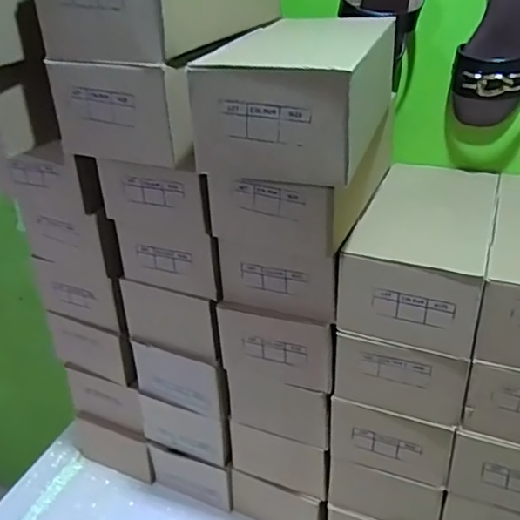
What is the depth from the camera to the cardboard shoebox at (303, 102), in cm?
54.0
